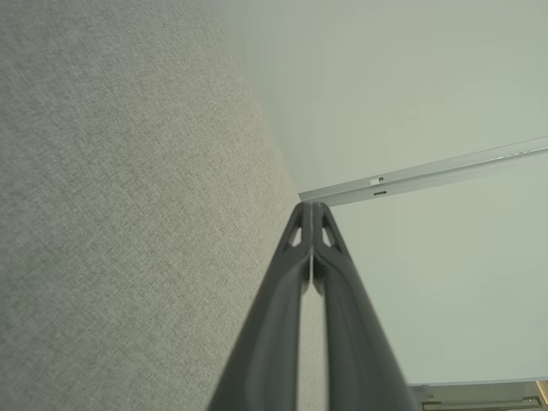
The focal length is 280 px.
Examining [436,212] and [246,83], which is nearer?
[246,83]

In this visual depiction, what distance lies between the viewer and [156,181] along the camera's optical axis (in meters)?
0.19

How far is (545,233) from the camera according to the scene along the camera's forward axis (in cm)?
67.1

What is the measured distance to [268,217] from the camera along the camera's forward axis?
1.072 ft

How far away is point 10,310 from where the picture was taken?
118mm

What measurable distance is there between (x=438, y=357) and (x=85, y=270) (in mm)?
1280

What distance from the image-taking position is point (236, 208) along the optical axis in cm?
27.0

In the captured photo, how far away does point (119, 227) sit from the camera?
6.48 inches

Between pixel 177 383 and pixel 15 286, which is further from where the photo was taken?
pixel 177 383

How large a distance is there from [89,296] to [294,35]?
0.64 metres

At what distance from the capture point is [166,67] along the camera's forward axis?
0.22 m

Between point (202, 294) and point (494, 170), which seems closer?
point (202, 294)

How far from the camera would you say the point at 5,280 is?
0.388 ft

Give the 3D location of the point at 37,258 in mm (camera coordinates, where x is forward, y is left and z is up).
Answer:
(129, 105, -24)

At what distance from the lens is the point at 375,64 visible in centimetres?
58.8

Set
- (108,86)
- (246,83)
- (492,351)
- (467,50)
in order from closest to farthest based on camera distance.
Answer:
(108,86) → (246,83) → (467,50) → (492,351)

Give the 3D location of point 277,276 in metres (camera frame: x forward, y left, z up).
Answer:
(0.072, -0.001, -0.018)

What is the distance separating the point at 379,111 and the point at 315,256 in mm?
655

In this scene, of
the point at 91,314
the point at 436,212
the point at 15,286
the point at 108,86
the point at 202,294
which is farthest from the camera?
the point at 436,212

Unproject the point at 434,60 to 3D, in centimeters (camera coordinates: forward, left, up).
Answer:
(55.2, -34.6, 31.5)

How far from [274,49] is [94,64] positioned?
0.55 metres

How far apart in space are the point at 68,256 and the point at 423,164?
0.73 metres

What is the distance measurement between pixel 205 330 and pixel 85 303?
0.09 metres
